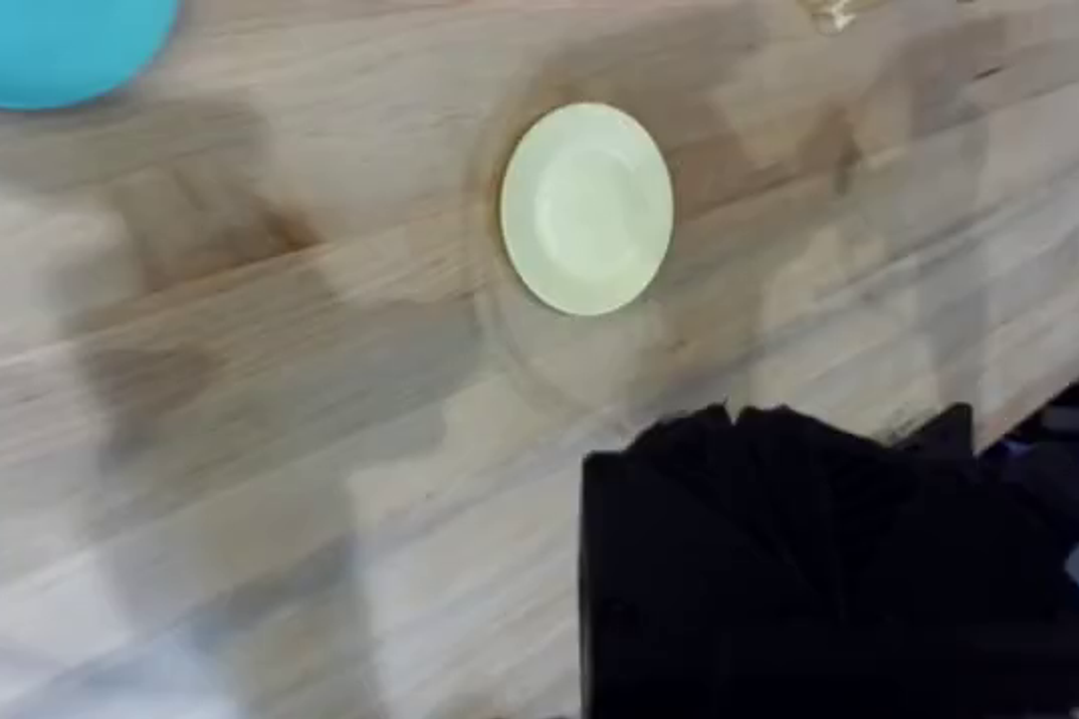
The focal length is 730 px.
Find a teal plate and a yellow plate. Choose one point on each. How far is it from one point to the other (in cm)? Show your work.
Teal plate: pixel (39, 43), depth ~ 26.6 cm
Yellow plate: pixel (589, 207), depth ~ 40.9 cm
Offset across the image ~ 20.7 cm
Depth offset = 40.9 - 26.6 = 14.3 cm
Total distance = sqrt(offset across the image**2 + depth offset**2) = sqrt(20.7**2 + 14.3**2) = 25.2 cm
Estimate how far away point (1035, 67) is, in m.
0.648
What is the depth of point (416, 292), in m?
0.364
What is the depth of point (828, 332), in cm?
54.9
